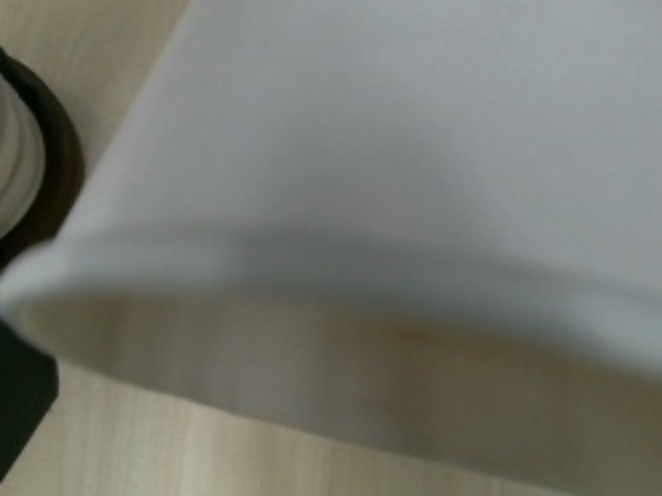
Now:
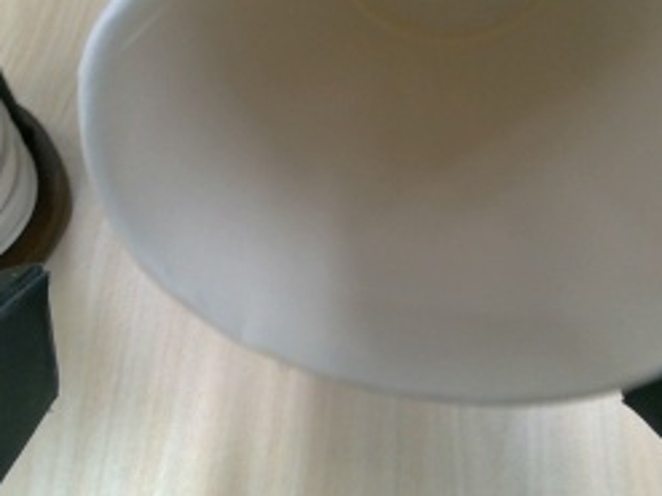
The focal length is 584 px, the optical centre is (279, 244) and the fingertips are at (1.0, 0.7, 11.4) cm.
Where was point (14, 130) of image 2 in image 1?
[13, 93]
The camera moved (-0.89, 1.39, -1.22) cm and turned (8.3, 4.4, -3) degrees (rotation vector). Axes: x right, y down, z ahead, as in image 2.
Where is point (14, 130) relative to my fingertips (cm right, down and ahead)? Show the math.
In image 1: (13, 93)
Lens distortion: small
Without the rotation = (13, 93) rotated by (-8.3, -4.4, 3) degrees = (-28, 162)
Parallax in x = -28 − 14 = -42 px
Pixels from centre = -28 − 279 = -307 px
Depth = (focal length × move right − pixels from centre × move ahead) ÷ parallax = (584 × (-0.89) − (-307) × (-1.22)) ÷ (-42) = (-519.76 − 374.54) ÷ (-42) = -894.3 ÷ (-42) = 21.3 cm
Right of the camera = (x − centre x) × depth ÷ focal length = (14 − 279) × 21.3 ÷ 584 = -9.7 cm
Down from the camera = (y − centre y) × depth ÷ focal length = (130 − 244) × 21.3 ÷ 584 = -4.2 cm
Offset = (right, down, depth) − fingertips = (-9.7, -4.2, 21.3) − (1.0, 0.7, 11.4) = (-10.7, -4.9, 9.9) cm
Between the fingers? no
